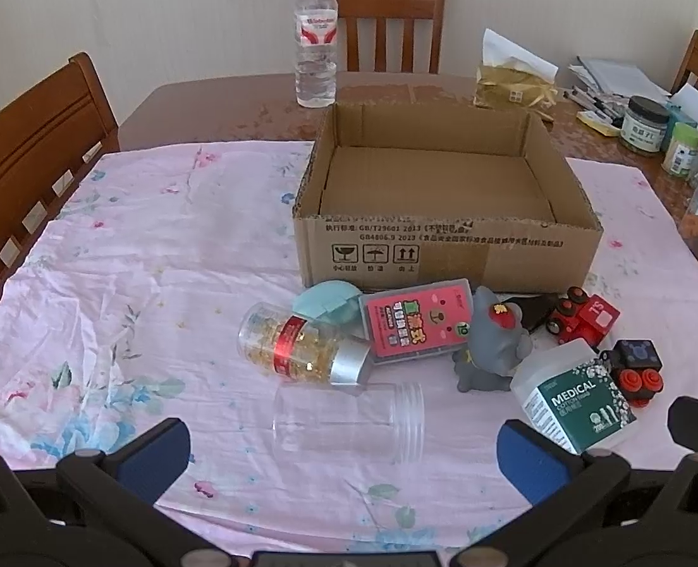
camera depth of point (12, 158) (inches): 20.5
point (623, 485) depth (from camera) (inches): 3.1
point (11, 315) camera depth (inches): 15.0
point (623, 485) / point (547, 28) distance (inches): 62.2
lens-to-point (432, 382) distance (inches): 13.2
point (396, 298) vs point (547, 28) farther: point (547, 28)
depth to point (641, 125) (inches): 23.0
